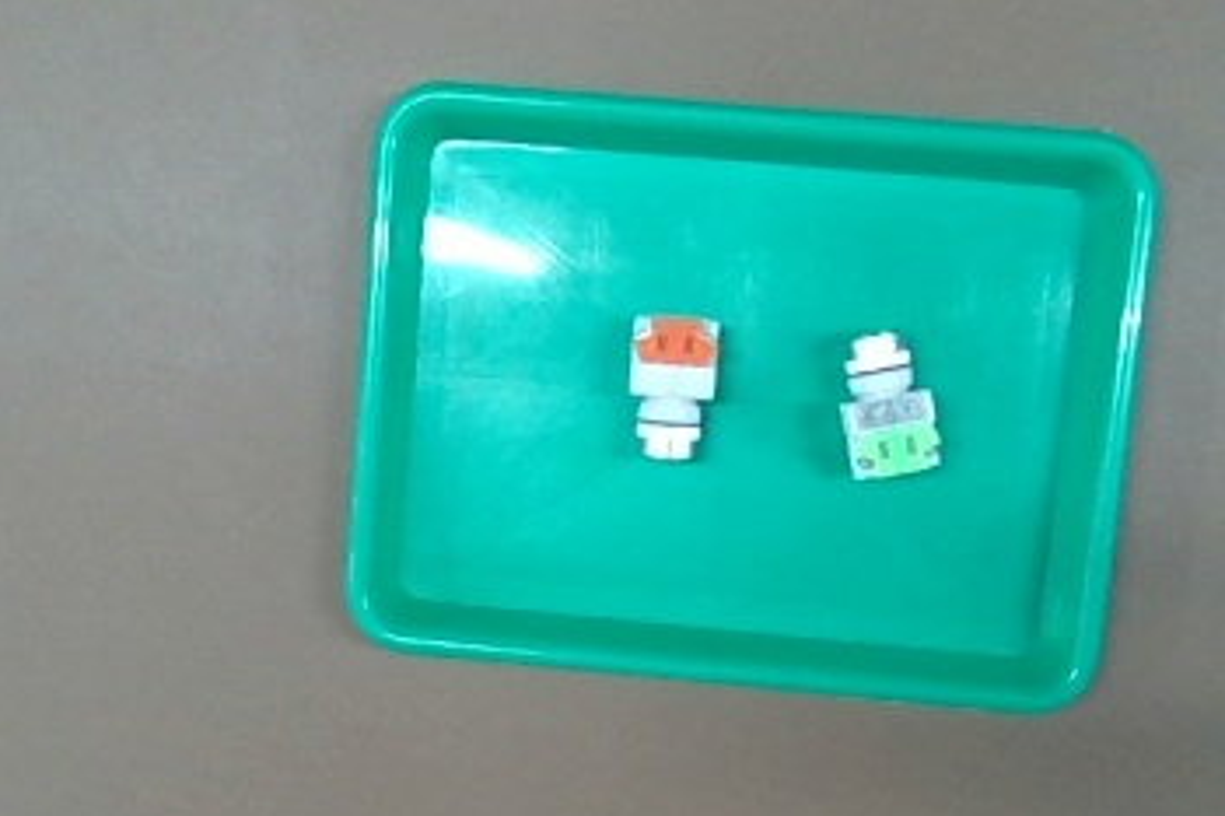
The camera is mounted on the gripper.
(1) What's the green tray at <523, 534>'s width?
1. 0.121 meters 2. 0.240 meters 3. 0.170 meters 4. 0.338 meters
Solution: 4. 0.338 meters
